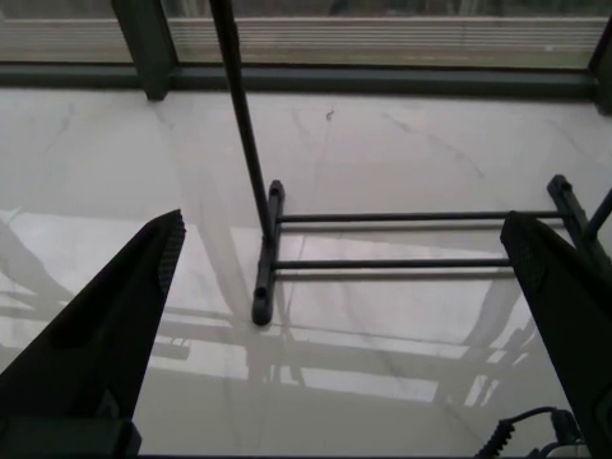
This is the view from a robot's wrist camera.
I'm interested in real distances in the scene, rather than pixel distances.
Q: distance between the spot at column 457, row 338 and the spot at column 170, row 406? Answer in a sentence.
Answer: I get 555 millimetres.
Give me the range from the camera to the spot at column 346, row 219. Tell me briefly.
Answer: Close to 1000 millimetres.
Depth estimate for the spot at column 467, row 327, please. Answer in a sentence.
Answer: The spot at column 467, row 327 sits about 824 millimetres away.
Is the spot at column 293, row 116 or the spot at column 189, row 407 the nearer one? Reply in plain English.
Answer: The spot at column 189, row 407, by the look of it.
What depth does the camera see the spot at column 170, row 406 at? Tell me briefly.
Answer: 750 millimetres or so.
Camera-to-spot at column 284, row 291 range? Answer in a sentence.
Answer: That's 904 millimetres.
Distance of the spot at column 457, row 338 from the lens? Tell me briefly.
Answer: Roughly 809 millimetres.
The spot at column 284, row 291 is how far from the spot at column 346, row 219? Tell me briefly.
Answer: About 232 millimetres apart.
